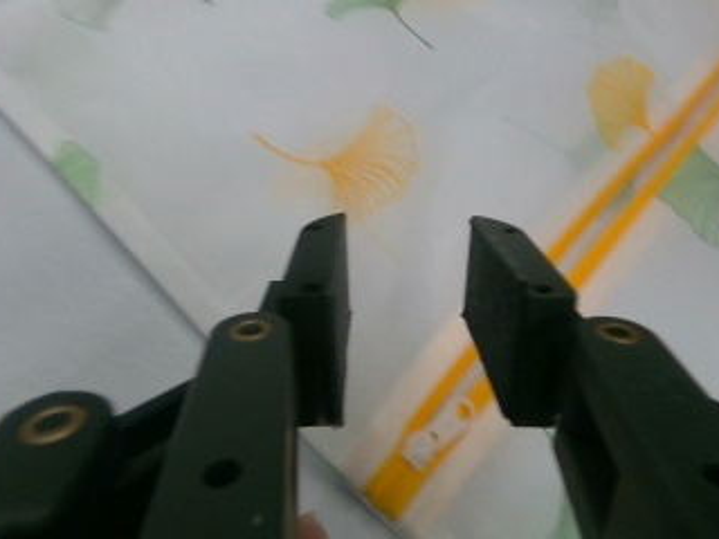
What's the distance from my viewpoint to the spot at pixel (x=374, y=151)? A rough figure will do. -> About 18 cm
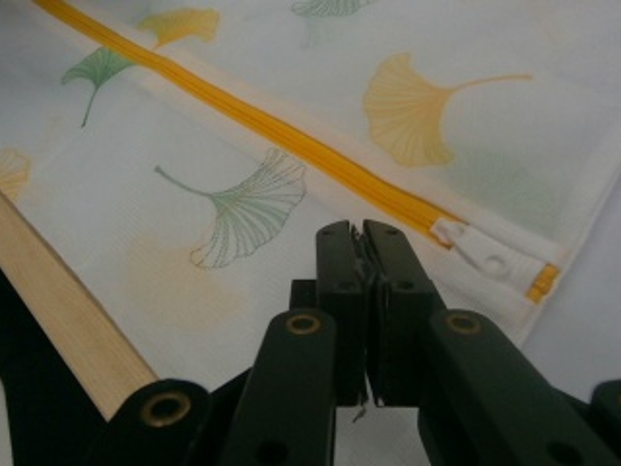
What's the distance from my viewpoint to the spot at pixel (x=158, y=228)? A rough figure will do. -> About 16 cm
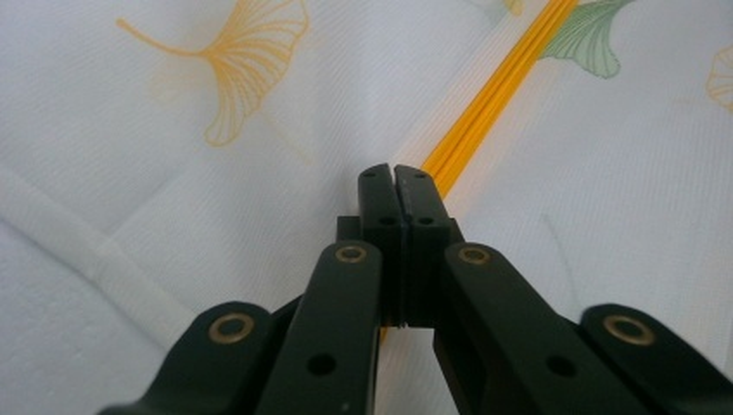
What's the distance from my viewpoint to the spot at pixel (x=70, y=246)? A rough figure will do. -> About 10 cm
